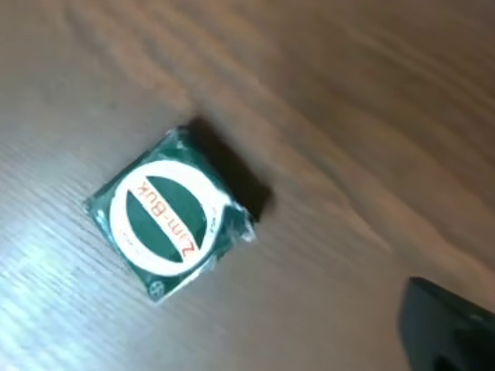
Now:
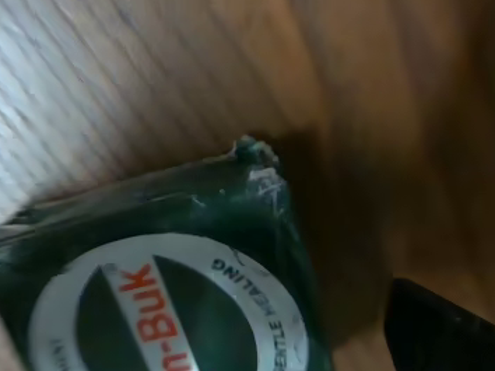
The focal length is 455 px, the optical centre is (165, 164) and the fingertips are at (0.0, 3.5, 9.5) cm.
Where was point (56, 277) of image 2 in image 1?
[113, 200]
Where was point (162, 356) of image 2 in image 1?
[166, 222]
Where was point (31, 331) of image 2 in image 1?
[111, 229]
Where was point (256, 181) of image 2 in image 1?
[168, 134]
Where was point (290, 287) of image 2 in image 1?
[198, 169]
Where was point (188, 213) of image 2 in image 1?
[151, 154]
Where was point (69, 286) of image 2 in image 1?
[119, 202]
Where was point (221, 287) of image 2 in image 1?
[174, 180]
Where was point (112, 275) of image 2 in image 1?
[133, 190]
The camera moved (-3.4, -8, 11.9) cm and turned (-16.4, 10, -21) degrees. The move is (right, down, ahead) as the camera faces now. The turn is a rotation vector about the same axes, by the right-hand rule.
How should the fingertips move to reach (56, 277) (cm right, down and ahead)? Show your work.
Same point in image 1: (113, 200)
Lens distortion: small
Corrected for the turn = (113, 200) rotated by (16.4, -10, 21) degrees = (43, 32)
Shift in y = 32 - 277 = -245 px
Pixels from centre = 32 - 164 = -132 px
Depth = (focal length · move down - pixels from centre · move ahead) / shift = (455 · (-8) - (-132) · 11.9) / (-245) = (-3640 - (-1570.8)) / (-245) = -2069.2 / (-245) = 8.4 cm
Right of the camera = (x - centre x) · depth / focal length = (56 - 165) · 8.4 / 455 = -2.0 cm
Down from the camera = (y - centre y) · depth / focal length = (277 - 164) · 8.4 / 455 = 2.1 cm
Offset = (right, down, depth) - fingertips = (-2.0, 2.1, 8.4) - (0.0, 3.5, 9.5) = (-2.0, -1.4, -1.1) cm
If I closed now, would that point be between the fingertips? maybe
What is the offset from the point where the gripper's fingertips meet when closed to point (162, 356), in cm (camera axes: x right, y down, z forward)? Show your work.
Same point in image 1: (166, 222)
Lens distortion: small
Corrected for the turn = (166, 222) rotated by (16.4, -10, 21) degrees = (90, 75)
Shift in y = 75 - 356 = -281 px
Pixels from centre = 75 - 164 = -89 px
Depth = (focal length · move down - pixels from centre · move ahead) / shift = (455 · (-8) - (-89) · 11.9) / (-281) = (-3640 - (-1059.1)) / (-281) = -2580.9 / (-281) = 9.2 cm
Right of the camera = (x - centre x) · depth / focal length = (162 - 165) · 9.2 / 455 = -0.1 cm
Down from the camera = (y - centre y) · depth / focal length = (356 - 164) · 9.2 / 455 = 3.9 cm
Offset = (right, down, depth) - fingertips = (-0.1, 3.9, 9.2) - (0.0, 3.5, 9.5) = (-0.1, 0.4, -0.3) cm
If I closed now, would that point be between the fingertips? yes
